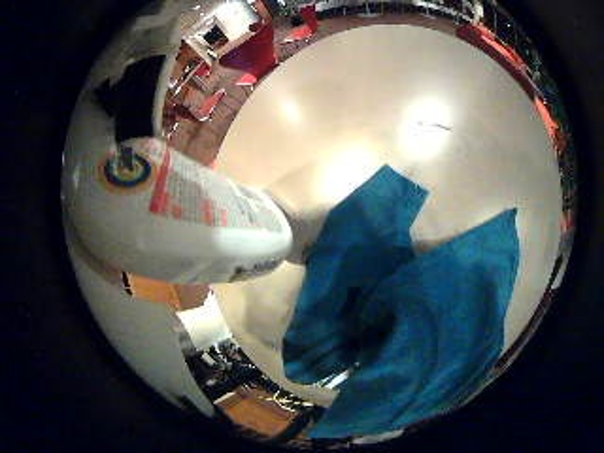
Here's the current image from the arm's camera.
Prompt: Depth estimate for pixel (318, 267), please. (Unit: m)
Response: I'd estimate 0.113 m.

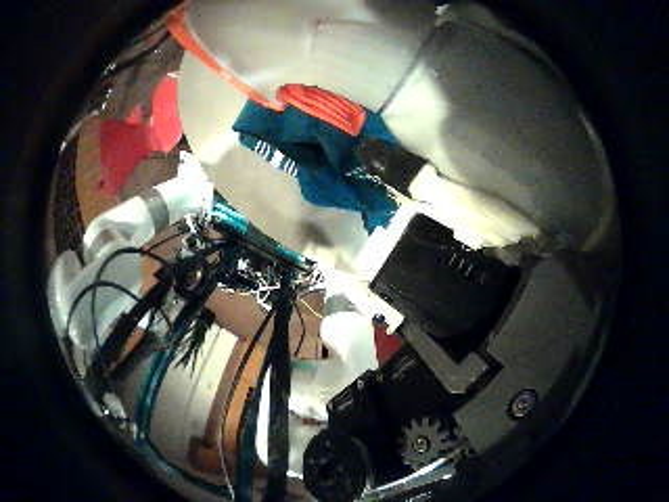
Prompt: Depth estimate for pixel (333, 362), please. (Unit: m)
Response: I'd estimate 0.213 m.

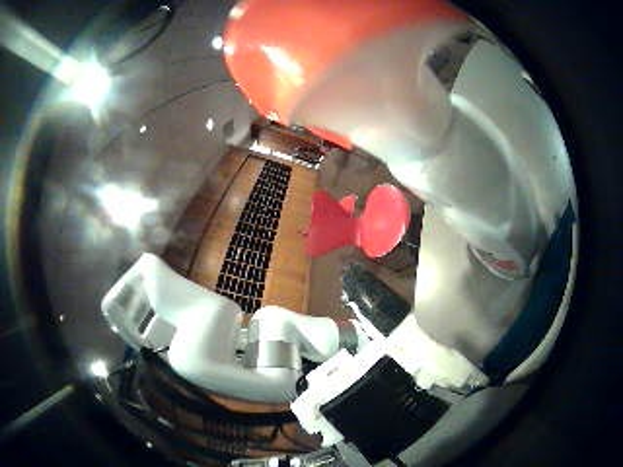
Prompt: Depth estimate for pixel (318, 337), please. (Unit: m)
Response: I'd estimate 0.226 m.

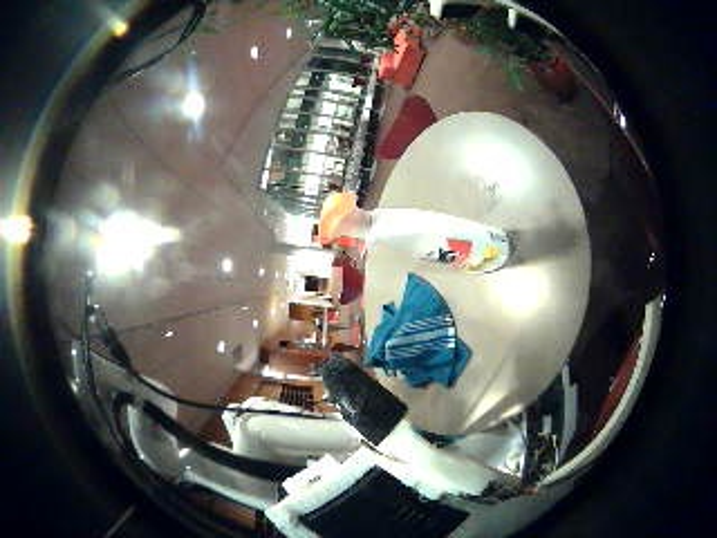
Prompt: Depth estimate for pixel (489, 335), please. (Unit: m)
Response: I'd estimate 0.224 m.

